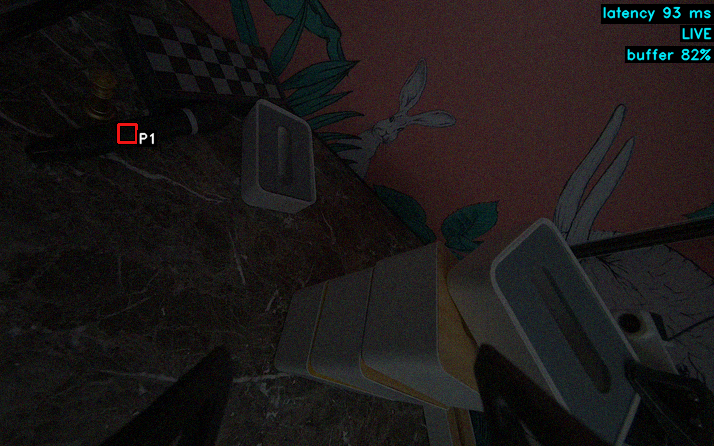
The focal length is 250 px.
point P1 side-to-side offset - left 285 millimeters
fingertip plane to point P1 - 268 millimeters
